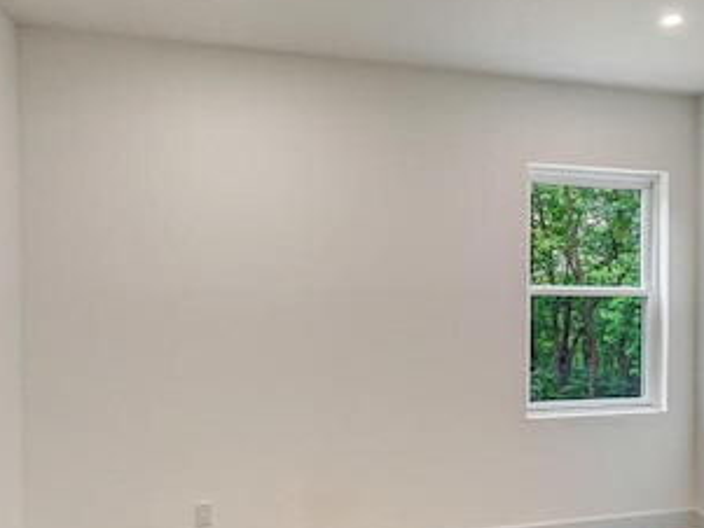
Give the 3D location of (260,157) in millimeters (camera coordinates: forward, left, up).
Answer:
(3282, 407, 503)

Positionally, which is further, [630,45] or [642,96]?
[642,96]

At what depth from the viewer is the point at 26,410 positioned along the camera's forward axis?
311 cm

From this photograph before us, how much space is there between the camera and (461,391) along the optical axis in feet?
10.9

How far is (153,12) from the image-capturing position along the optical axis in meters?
2.96

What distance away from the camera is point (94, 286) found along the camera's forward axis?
316cm

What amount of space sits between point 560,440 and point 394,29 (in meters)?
2.28

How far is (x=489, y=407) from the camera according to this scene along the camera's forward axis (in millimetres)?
3327

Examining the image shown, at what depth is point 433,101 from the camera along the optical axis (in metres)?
3.40

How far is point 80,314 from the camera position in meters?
3.14

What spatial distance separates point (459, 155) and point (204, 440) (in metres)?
1.92

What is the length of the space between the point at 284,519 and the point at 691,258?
269 centimetres

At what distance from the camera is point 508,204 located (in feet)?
11.2

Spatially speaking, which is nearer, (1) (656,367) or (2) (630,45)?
(2) (630,45)

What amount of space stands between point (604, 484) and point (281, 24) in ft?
9.53

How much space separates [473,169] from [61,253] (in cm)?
200

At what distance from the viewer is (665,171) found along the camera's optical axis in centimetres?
353

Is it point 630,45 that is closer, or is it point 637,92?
point 630,45

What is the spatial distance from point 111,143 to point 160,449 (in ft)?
4.69

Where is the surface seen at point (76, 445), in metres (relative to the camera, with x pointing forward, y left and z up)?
(3.12, 1.22, -0.84)

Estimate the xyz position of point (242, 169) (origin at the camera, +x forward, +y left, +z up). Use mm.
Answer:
(3267, 493, 442)
